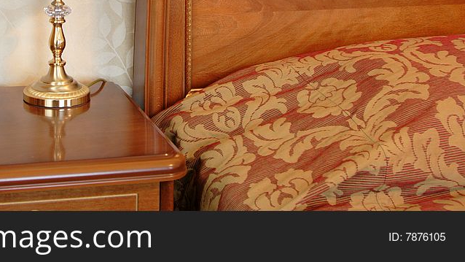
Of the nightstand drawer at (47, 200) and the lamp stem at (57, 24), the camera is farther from the lamp stem.
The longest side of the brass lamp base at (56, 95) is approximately 0.12m.
